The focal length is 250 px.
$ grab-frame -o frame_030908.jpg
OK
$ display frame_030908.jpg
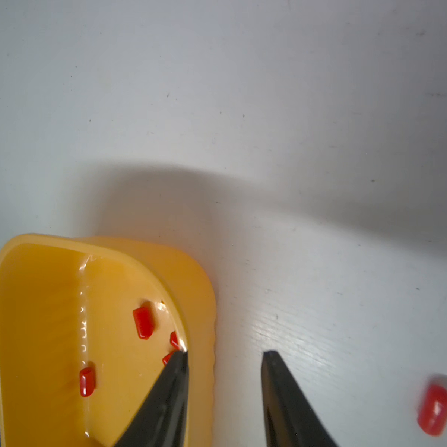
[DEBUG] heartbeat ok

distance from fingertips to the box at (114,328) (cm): 16.1
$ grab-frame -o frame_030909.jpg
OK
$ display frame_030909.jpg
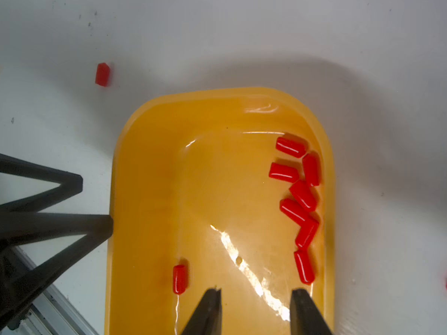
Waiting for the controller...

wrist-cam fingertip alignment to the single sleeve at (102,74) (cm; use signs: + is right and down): [-16.4, -4.3]
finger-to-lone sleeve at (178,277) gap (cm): 15.7
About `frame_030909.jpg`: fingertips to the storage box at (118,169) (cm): 14.6
